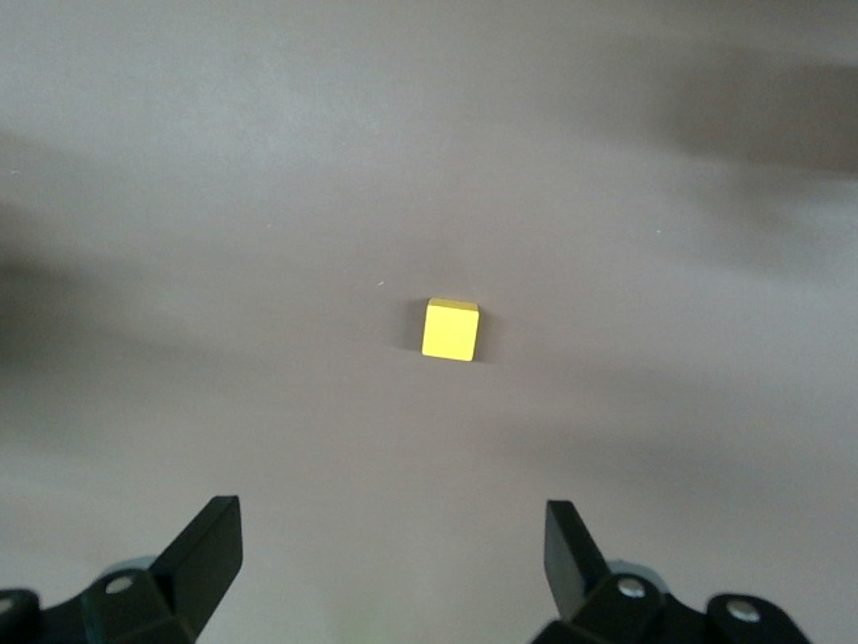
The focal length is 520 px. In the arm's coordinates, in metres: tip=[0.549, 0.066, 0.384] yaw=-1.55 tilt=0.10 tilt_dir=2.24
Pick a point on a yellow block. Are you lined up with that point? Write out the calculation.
Yellow block: at (451, 321)
Where the gripper would land: (445, 324)
Error right in the image: about 0.005 m
Error up in the image: about 0.003 m
Image right, in the arm's axes = (cos(yaw), sin(yaw)) = (cos(-1.55), sin(-1.55)) = (0.021, -1.000)
Image up, in the arm's axes = (-sin(yaw), cos(yaw)) = (1.000, 0.021)
Move = error right * image right + error up * image up = 0.005 * (0.021, -1.000) + 0.003 * (1.000, 0.021) = (0.003, -0.005) m
Goal = tip + move = (0.549, 0.066) + (0.003, -0.005) = (0.552, 0.061) m
Length of the move = sqrt(0.003^2 + (-0.005)^2) = 0.006 m
Lined up (within 0.02 m)? 0.006 < 0.02, so yes
